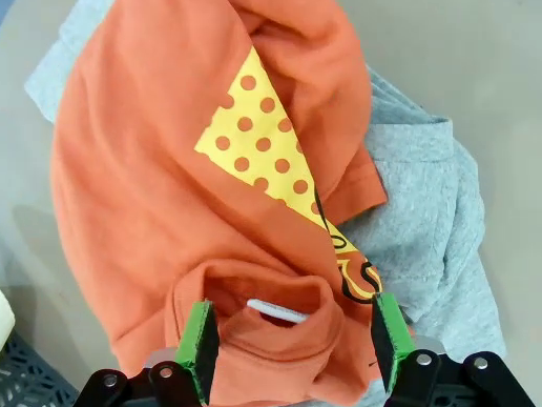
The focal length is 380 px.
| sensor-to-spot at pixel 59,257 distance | 10.4 in |
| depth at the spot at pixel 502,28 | 7.1 in |
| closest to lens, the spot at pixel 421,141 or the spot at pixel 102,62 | the spot at pixel 102,62 |
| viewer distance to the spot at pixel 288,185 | 6.5 in |
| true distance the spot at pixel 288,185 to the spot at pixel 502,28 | 6.4 in |
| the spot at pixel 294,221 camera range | 6.6 in |
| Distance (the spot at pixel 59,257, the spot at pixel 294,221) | 8.1 in |
